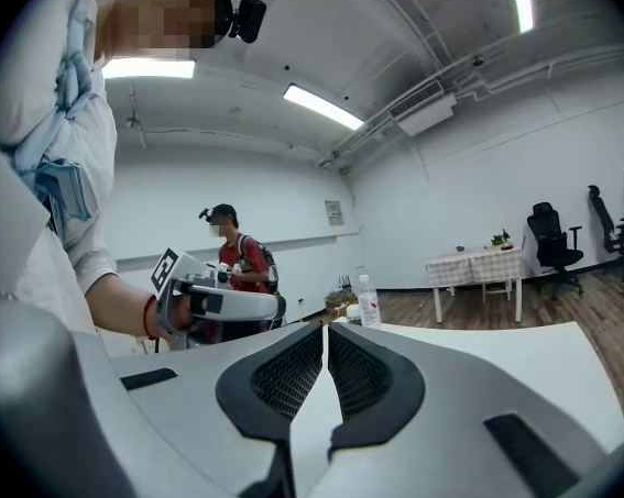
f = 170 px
Q1. For the point at (347, 214) and the point at (250, 203), which is farther from the camera?
A1. The point at (347, 214).

Q2. For the point at (327, 225) and the point at (282, 380), which is farther from the camera?
A2. The point at (327, 225).

Q3. For the point at (473, 255) and the point at (341, 119), which is farther from the camera?
A3. The point at (341, 119).

Q4. What is the distance between the point at (250, 203) and the point at (282, 380), measured point to point? A rough figure will do. Say it as you would aloud.
A4. Two hundred seventy-three centimetres.

Q5. Camera-to-point at (370, 230) range? A rough figure will do. Say it as you would aloud.
A5. Three hundred fifty-two centimetres.

Q6. How far is the point at (370, 230) located from the point at (327, 225)? A rough figure will do. Say it as you would aloud.
A6. One hundred one centimetres.

Q7. Any idea how far the point at (347, 214) is from the point at (341, 119)? A rough figure will do. Say it as you would aloud.
A7. Two hundred nine centimetres.

